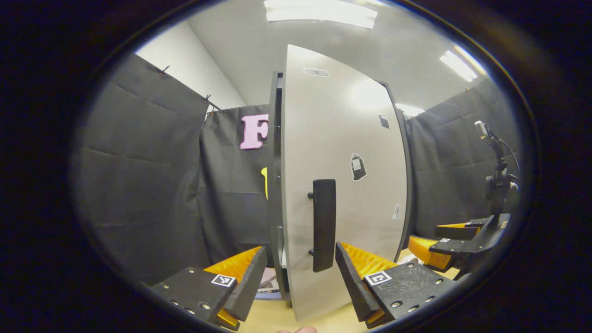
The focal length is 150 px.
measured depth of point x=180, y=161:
78.5 cm
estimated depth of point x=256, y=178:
98.9 cm
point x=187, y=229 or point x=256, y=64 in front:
point x=187, y=229
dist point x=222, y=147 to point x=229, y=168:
20.9 cm
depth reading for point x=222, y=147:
103.0 cm
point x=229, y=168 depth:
98.4 cm
